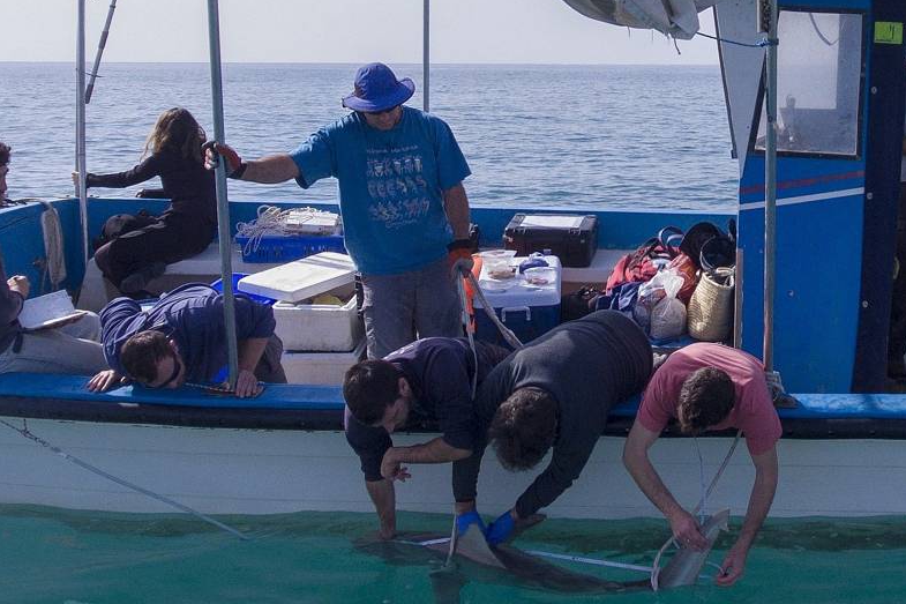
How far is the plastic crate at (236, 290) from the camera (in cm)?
569.9
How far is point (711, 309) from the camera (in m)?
5.324
